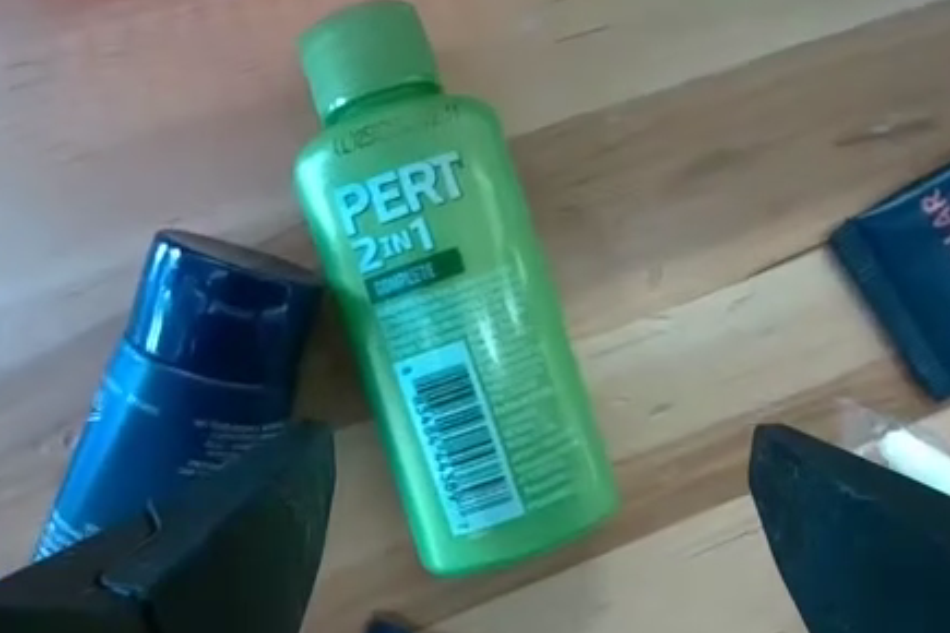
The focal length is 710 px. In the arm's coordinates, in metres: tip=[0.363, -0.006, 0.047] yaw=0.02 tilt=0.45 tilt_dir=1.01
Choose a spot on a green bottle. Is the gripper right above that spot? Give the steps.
Green bottle: at (450, 330)
Spot straight below the gripper: (524, 453)
Offset right in the image ≈ -0.013 m
Offset up in the image ≈ 0.019 m
Image right, in the arm's axes = (cos(yaw), sin(yaw)) = (cos(0.02), sin(0.02)) = (1.000, 0.020)
Image up, in the arm's axes = (-sin(yaw), cos(yaw)) = (-0.020, 1.000)
Move = offset right × image right + offset up × image up = -0.013 × (1.000, 0.020) + 0.019 × (-0.020, 1.000) = (-0.013, 0.019) m
Target = tip + move = (0.363, -0.006) + (-0.013, 0.019) = (0.350, 0.013) m
Distance to move = √((-0.013)² + 0.019²) = 0.023 m
Lined up (within 0.02 m)? 0.023 ≥ 0.02, so no
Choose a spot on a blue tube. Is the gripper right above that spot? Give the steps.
Blue tube: at (175, 383)
Spot straight below the gripper: (524, 453)
Offset right in the image ≈ -0.055 m
Offset up in the image ≈ 0.011 m
Image right, in the arm's axes = (cos(yaw), sin(yaw)) = (cos(0.02), sin(0.02)) = (1.000, 0.020)
Image up, in the arm's axes = (-sin(yaw), cos(yaw)) = (-0.020, 1.000)
Move = offset right × image right + offset up × image up = -0.055 × (1.000, 0.020) + 0.011 × (-0.020, 1.000) = (-0.055, 0.010) m
Target = tip + move = (0.363, -0.006) + (-0.055, 0.010) = (0.308, 0.004) m
Distance to move = √((-0.055)² + 0.010²) = 0.056 m
Lined up (within 0.02 m)? 0.056 ≥ 0.02, so no
